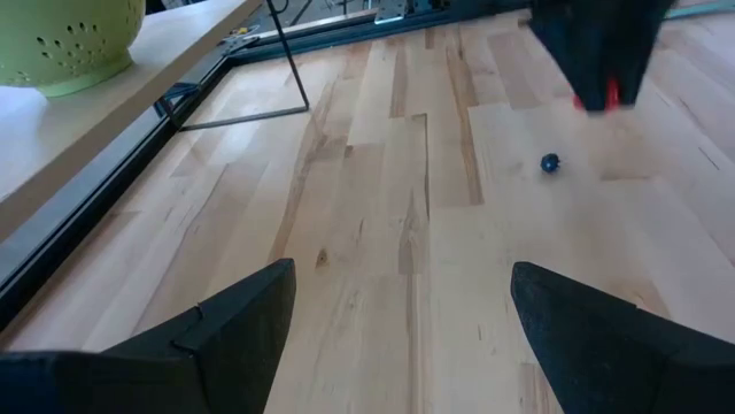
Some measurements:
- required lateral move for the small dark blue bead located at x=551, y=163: right
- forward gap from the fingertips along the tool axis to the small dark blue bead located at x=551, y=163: 18.9 centimeters
